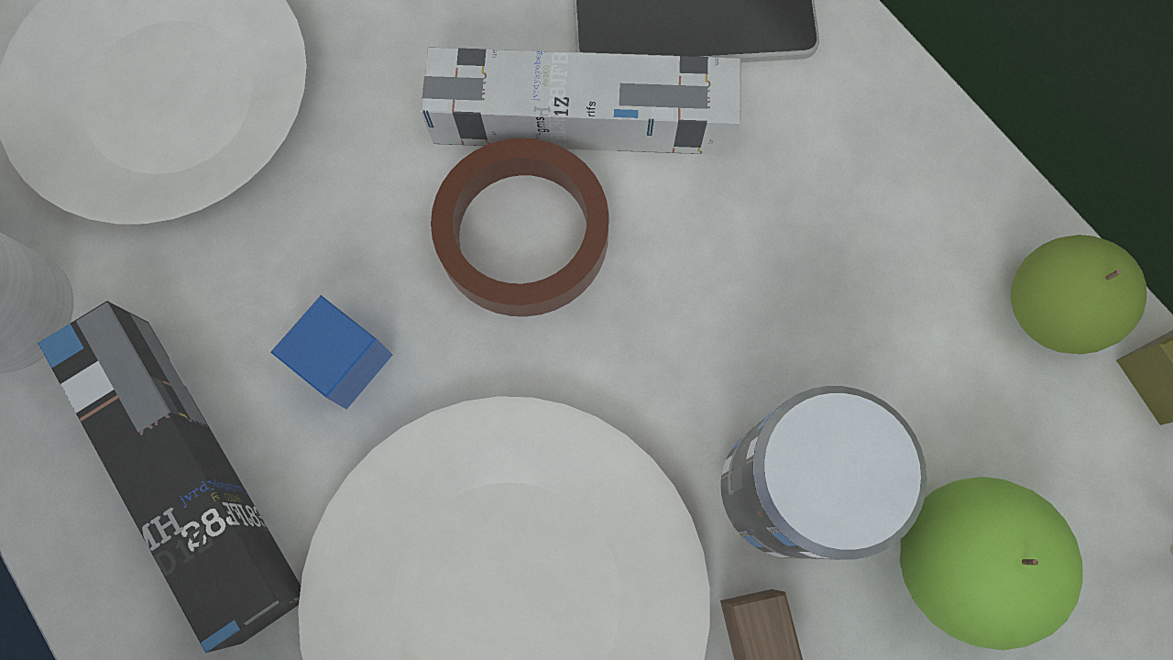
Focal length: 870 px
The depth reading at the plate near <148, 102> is 0.533 m.
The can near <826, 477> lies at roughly 0.367 m from the camera.
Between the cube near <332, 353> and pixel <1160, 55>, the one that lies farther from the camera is pixel <1160, 55>.
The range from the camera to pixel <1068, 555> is 0.396 m.
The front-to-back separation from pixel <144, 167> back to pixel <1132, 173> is 0.167 m.
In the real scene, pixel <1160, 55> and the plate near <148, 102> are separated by 0.676 m, point to point.
